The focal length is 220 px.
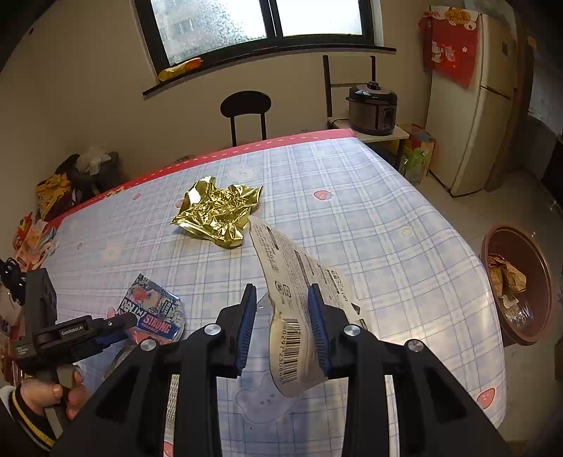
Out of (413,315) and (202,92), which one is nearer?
(413,315)

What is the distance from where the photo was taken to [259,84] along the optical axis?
3.288ft

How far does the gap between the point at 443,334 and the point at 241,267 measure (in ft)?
0.864

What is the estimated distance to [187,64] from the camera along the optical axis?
0.798 m

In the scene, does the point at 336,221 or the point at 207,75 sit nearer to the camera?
the point at 336,221

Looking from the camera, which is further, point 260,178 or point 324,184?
point 260,178

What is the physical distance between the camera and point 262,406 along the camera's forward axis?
0.167 m

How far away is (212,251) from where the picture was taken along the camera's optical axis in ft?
1.000

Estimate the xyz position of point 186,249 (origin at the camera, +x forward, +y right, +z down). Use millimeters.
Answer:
(315, -147, 25)

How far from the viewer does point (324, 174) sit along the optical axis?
37.2 centimetres

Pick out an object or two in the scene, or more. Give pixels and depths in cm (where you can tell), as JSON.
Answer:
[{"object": "black chair", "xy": [246, 109], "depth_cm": 82.7}, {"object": "brown bin", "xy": [517, 285]}, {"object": "barcode", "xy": [290, 350], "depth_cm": 9.5}, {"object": "fridge", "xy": [472, 105]}, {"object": "rice cooker", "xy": [373, 105], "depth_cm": 85.9}]

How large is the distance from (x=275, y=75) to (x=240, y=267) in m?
1.168

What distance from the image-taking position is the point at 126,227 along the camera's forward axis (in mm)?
383

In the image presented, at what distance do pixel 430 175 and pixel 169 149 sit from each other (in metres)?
1.878

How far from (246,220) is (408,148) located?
136.9 cm

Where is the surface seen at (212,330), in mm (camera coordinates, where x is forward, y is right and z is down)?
(72, -25, 36)

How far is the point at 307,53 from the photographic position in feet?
2.965

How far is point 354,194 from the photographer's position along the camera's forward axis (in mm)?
329
